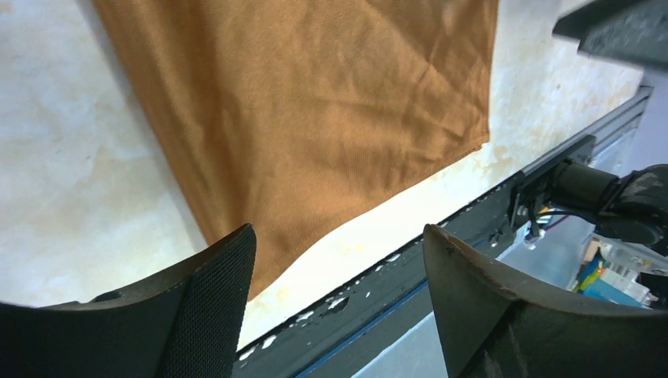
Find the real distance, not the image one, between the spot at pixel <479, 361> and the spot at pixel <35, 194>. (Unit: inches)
Approximately 6.6 in

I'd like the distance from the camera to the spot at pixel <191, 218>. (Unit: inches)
Approximately 6.9 in

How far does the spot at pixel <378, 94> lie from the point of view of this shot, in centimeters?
Approximately 21.4 cm

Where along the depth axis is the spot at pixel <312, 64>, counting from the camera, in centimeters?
Approximately 18.0 cm

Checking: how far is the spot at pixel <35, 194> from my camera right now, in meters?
Approximately 0.132 m

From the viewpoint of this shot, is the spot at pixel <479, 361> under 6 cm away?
No

